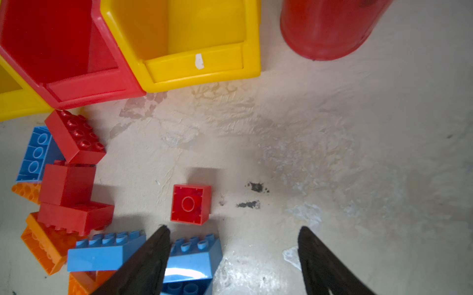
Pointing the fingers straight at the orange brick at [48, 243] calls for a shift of 19.2cm left and 7.6cm down.
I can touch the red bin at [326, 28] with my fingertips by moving 7.8cm right, 10.7cm up and 10.1cm forward.
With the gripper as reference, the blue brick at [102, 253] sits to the left.
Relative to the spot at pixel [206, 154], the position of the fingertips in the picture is lower.
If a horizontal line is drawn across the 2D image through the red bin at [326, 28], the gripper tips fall below it.
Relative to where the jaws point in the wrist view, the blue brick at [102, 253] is 7.0cm down.
